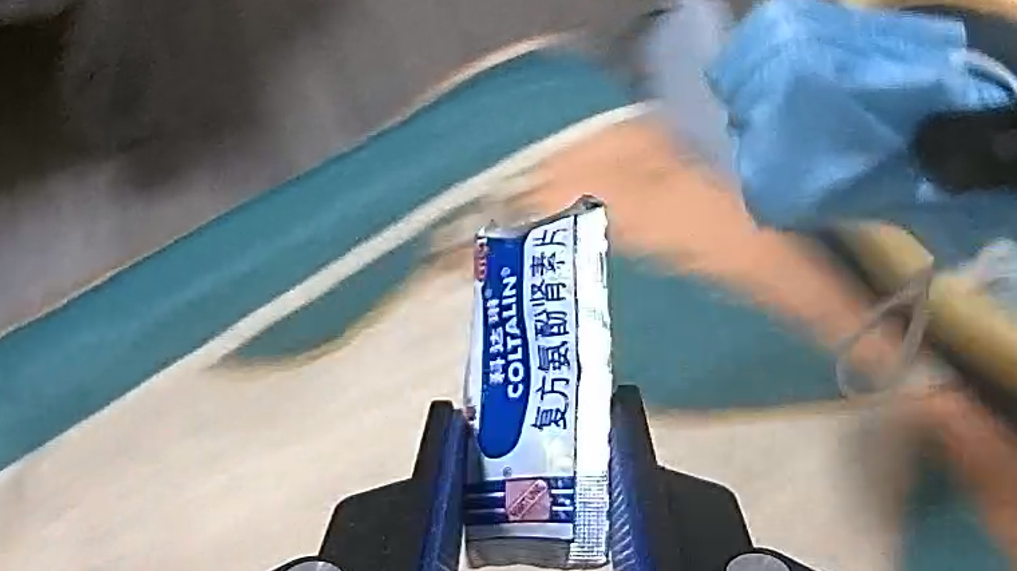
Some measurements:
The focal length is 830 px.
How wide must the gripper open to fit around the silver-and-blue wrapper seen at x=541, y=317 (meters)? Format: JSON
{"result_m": 0.021}
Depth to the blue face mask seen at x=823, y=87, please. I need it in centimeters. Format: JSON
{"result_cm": 15.6}
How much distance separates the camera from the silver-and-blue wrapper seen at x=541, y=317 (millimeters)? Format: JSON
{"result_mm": 123}
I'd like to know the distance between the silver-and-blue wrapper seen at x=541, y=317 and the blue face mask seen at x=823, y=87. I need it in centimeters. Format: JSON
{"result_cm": 7.7}
